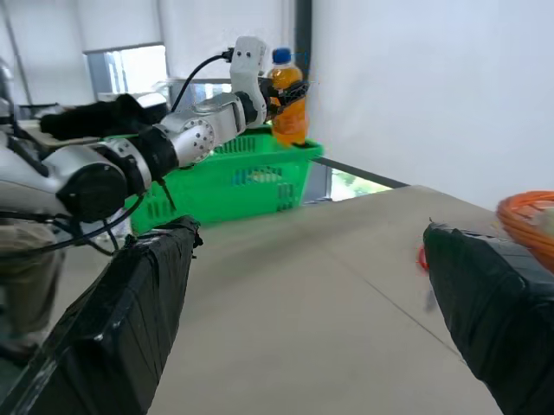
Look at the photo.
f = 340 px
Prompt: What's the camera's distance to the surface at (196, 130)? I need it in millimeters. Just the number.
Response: 399

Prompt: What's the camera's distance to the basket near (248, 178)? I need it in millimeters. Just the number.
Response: 638

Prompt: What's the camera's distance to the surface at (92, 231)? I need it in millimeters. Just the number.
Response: 348

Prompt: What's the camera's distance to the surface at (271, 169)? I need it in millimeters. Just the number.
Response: 650

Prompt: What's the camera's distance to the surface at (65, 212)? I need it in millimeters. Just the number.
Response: 317

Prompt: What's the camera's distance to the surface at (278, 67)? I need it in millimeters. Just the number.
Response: 499

